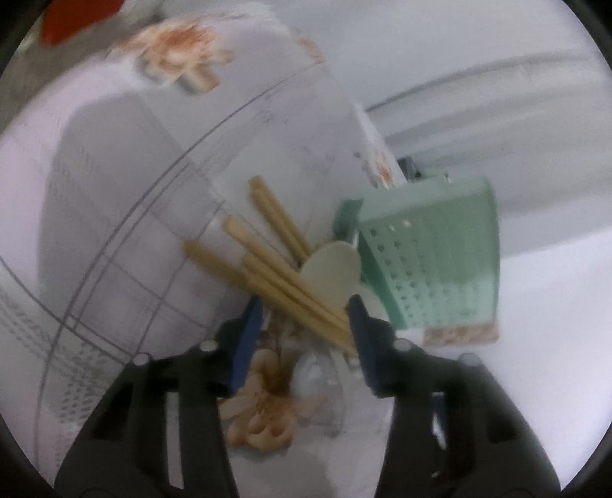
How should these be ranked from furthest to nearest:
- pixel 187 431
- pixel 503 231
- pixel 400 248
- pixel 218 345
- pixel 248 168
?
pixel 503 231
pixel 400 248
pixel 248 168
pixel 218 345
pixel 187 431

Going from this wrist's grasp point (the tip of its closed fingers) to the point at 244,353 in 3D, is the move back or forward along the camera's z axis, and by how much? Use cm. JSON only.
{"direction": "back", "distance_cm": 4.8}

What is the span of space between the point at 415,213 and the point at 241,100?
0.516 ft

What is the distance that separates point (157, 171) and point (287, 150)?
110 millimetres

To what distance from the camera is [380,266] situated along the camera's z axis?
21.9 centimetres

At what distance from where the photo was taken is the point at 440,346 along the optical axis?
139.0 centimetres

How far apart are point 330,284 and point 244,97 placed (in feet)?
0.488

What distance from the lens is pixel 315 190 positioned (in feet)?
0.658

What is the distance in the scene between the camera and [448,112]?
658 millimetres

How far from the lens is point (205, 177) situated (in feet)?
0.378

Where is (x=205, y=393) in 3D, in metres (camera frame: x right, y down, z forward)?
(-0.031, 0.045, 0.056)

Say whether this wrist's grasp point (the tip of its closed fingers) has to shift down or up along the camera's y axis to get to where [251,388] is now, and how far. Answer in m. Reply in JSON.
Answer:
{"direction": "down", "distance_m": 0.047}

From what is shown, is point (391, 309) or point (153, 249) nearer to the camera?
point (153, 249)

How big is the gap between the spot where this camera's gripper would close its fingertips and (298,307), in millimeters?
8

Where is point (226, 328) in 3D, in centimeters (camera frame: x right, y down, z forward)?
(-3.3, 3.4, 8.7)

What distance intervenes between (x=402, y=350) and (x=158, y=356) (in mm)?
100

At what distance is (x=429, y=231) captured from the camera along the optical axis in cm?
17.3

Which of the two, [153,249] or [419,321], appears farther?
[419,321]

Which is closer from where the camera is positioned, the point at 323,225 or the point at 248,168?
the point at 248,168

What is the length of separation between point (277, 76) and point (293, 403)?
27.7cm

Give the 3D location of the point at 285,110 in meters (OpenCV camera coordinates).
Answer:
(-0.020, -0.119, 0.185)

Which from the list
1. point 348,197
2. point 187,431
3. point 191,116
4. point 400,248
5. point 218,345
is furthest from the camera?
point 348,197

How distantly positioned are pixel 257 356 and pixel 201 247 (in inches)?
2.70

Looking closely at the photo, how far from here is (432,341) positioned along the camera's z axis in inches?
57.25

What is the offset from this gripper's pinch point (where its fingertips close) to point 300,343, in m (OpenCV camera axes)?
(-0.004, 0.033, 0.022)

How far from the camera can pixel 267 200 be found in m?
0.149

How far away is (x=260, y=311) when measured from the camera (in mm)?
109
